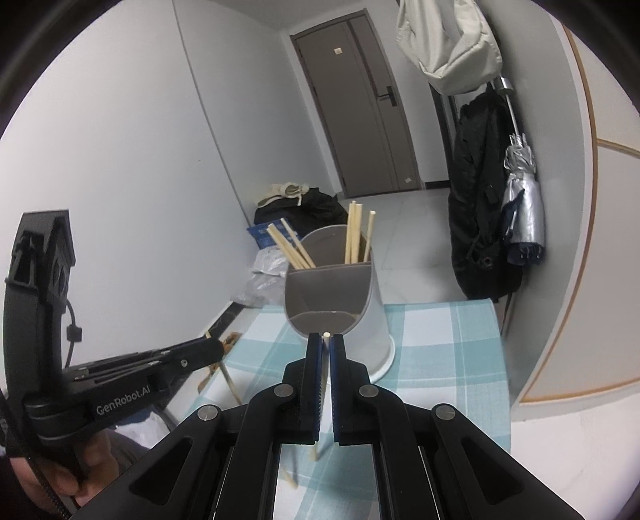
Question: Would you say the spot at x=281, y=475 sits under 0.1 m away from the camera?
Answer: No

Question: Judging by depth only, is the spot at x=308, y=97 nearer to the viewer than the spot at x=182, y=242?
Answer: No

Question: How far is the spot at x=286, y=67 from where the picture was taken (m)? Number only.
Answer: 1.75

